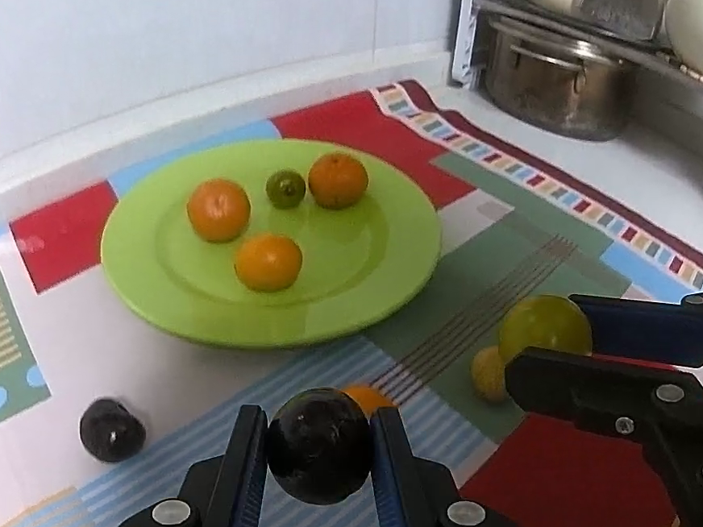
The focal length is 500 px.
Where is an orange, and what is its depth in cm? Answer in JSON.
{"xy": [218, 208], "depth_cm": 29.9}
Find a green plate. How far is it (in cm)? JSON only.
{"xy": [370, 255], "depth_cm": 30.7}
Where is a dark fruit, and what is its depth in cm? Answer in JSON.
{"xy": [316, 440], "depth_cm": 10.7}
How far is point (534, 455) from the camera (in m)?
0.212
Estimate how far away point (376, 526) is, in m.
0.190
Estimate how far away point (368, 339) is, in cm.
26.6
